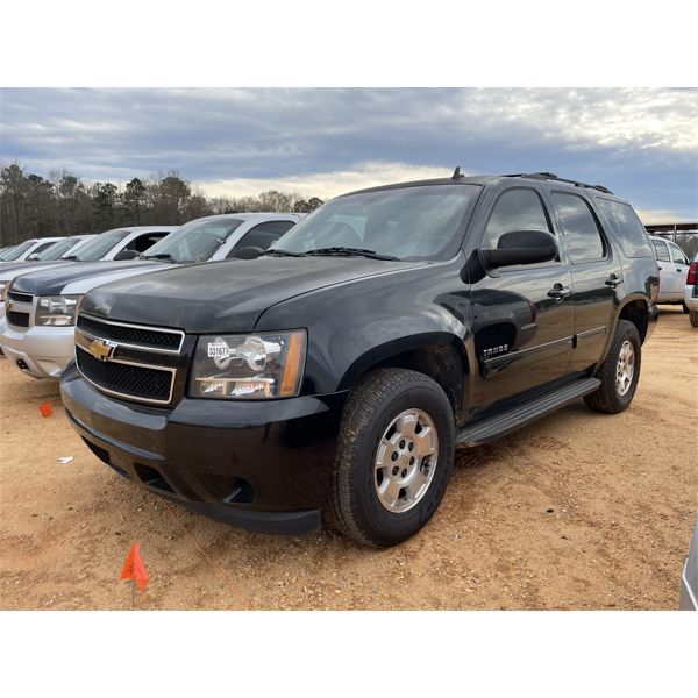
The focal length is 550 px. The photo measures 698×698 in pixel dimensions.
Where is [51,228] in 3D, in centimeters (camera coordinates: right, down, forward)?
(-1683, -682, 3127)

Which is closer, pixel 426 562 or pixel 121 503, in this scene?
pixel 426 562

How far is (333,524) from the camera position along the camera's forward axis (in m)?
2.51

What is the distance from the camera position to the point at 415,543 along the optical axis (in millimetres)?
2752

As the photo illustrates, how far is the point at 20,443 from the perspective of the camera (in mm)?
4297

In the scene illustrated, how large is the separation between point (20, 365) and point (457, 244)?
13.8 ft

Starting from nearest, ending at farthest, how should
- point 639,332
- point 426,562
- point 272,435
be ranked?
point 272,435
point 426,562
point 639,332

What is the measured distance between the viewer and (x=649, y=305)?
5.15 m

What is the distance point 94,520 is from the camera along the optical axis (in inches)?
120

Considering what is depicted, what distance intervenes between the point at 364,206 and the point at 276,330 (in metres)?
1.84

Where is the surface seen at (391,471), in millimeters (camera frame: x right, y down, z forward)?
(200, 578, 2600)

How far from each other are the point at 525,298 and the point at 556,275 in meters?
0.53

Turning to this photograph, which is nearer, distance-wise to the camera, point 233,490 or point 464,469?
point 233,490

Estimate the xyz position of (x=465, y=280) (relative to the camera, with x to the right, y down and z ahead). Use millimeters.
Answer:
(644, -375, 3041)

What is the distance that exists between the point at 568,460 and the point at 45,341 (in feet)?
14.3

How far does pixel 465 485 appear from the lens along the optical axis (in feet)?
11.2

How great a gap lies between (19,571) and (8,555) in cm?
21

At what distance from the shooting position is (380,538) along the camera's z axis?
2549 millimetres

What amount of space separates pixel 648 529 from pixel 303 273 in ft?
7.39

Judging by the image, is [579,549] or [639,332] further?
[639,332]

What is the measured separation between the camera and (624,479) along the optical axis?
3537mm

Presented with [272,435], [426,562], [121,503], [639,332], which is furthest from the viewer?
[639,332]

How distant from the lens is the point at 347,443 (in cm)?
237
